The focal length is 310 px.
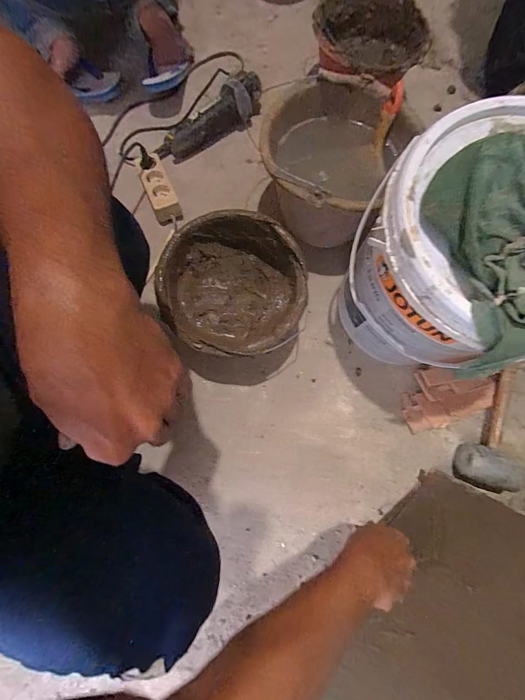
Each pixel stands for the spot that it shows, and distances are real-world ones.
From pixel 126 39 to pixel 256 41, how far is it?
0.370 meters

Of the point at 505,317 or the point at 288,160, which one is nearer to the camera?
the point at 505,317

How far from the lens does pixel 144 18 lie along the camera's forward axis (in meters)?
0.711

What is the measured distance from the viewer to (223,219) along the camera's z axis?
1.829 feet

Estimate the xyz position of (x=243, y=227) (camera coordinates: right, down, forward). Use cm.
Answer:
(-3.4, -22.2, 56.3)

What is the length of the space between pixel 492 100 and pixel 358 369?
0.452 metres

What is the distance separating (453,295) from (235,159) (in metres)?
0.660

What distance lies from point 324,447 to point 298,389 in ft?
0.422

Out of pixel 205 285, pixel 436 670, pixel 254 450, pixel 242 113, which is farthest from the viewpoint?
pixel 242 113

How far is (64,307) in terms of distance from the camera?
0.161 meters

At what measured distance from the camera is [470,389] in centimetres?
63.0

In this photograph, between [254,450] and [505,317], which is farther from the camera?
[254,450]

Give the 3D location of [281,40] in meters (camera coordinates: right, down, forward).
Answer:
(0.054, -0.873, 0.879)

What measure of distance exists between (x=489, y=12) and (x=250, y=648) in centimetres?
137.0

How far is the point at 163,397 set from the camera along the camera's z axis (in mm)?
214

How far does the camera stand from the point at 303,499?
2.010ft

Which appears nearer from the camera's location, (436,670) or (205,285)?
(436,670)

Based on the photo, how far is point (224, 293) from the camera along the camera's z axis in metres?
0.569

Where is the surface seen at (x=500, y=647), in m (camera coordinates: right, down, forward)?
(0.276, 0.346, 0.363)

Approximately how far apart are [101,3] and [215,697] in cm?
117.1

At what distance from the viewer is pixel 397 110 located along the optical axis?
0.564 metres

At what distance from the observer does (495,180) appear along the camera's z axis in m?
0.316

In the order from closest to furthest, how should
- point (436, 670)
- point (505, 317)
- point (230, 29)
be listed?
point (505, 317)
point (436, 670)
point (230, 29)
